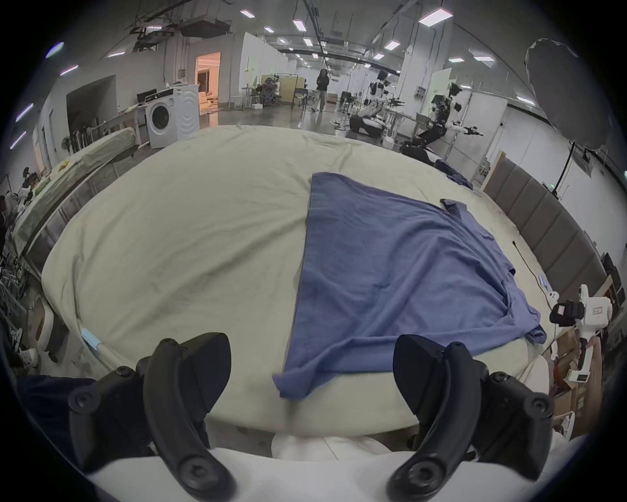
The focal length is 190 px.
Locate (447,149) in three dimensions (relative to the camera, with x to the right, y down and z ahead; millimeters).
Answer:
(2587, -1979, 2615)

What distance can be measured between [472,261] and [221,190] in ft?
1.895

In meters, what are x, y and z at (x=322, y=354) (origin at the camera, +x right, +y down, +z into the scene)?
(0.009, 0.104, 0.170)

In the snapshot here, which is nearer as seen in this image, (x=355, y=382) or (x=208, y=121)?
(x=355, y=382)

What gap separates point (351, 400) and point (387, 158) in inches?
36.07

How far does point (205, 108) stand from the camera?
4424 mm

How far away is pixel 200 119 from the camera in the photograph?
11.312 feet

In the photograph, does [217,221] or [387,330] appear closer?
[387,330]

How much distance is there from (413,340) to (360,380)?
0.125m

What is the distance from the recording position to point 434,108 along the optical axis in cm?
182.1

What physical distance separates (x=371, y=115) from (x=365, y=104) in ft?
0.977

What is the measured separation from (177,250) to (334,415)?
11.86 inches

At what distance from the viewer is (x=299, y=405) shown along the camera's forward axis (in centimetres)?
14.0

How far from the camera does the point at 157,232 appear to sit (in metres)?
0.253

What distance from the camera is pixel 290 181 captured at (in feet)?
1.373

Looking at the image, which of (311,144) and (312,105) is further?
(312,105)

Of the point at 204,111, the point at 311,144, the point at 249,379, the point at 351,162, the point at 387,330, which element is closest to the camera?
the point at 249,379

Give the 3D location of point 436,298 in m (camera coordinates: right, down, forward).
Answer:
(0.193, 0.074, 0.245)

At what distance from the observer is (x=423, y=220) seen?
0.388 metres

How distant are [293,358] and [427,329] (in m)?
0.179

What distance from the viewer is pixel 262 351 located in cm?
17.2

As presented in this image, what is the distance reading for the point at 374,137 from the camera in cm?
336.3

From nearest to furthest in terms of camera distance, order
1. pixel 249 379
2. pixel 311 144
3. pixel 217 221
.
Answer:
pixel 249 379 → pixel 217 221 → pixel 311 144
